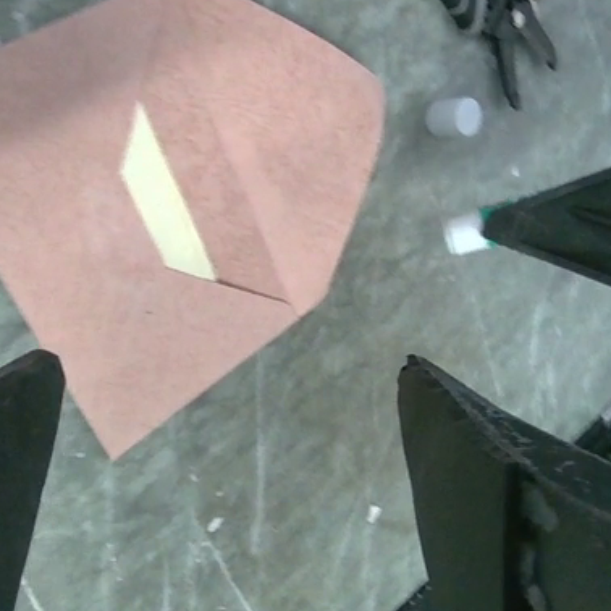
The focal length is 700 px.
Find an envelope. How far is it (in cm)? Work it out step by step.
Location: (146, 143)
Edges: (84, 9), (281, 330)
Size in the image = sqrt((281 - 84)**2 + (330 - 9)**2) = 377 px
Physical size ~ 16.5 cm
Distance from the camera = focal length * physical size / size in the image = 700 * 16.5 / 377 = 30.6 cm
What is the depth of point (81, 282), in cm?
27.8
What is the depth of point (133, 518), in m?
0.311
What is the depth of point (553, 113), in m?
0.434
